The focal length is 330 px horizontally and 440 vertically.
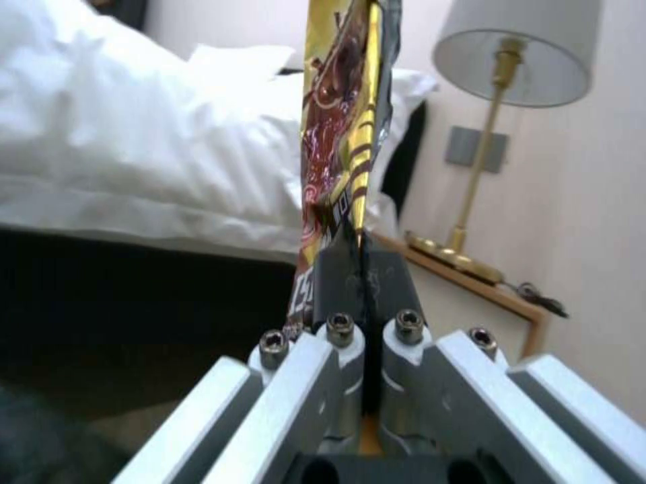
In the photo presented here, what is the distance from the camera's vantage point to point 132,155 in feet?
1.372

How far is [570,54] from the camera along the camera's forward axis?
1.996 feet

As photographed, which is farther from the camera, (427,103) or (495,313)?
(427,103)

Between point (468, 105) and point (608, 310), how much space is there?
0.579 m

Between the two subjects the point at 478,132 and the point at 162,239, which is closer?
the point at 162,239

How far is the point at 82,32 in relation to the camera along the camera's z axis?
38.5 centimetres

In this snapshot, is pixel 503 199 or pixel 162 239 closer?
pixel 162 239

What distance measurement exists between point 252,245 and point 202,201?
11.8cm

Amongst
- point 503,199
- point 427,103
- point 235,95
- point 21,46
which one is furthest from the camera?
point 427,103

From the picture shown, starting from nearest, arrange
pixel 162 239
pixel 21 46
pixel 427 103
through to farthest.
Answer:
pixel 21 46, pixel 162 239, pixel 427 103

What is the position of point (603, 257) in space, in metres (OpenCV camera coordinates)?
(0.709, 0.025, 0.828)

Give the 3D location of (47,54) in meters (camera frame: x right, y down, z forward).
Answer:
(-0.307, -0.158, 0.358)

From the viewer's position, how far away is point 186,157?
47.8cm

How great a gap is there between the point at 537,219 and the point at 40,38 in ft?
3.549

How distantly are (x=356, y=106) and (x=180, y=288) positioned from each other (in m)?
0.572

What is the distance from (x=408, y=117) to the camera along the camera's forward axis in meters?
1.102

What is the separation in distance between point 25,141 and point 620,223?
1.164 m

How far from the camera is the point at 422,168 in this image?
1.130 metres

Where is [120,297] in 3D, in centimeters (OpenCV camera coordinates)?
(-34.6, 6.7, 54.8)

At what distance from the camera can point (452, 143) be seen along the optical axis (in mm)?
1082

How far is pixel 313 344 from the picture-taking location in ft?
0.266

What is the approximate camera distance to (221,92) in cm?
55.6

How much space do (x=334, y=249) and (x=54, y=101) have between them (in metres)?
0.397
